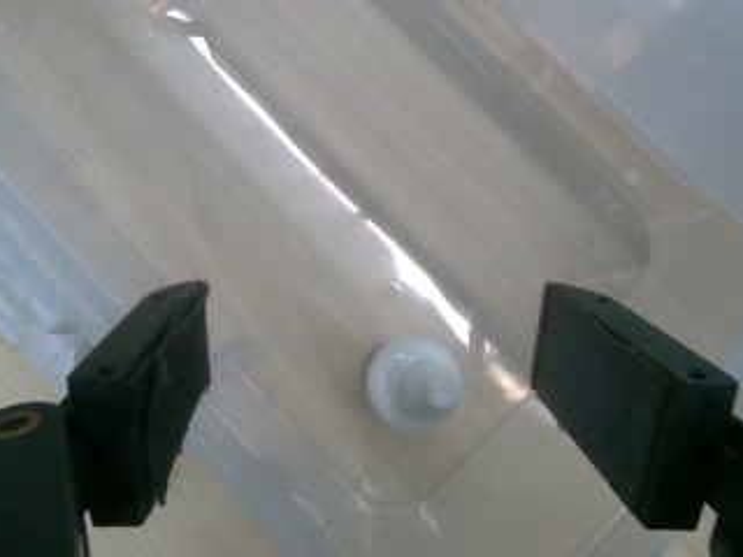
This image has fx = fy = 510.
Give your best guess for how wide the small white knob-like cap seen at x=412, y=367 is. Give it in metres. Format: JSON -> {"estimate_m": 0.041}
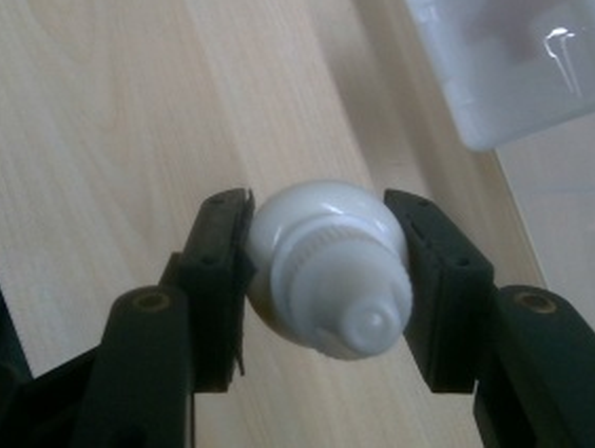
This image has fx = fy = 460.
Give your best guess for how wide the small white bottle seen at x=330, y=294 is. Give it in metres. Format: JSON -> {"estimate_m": 0.026}
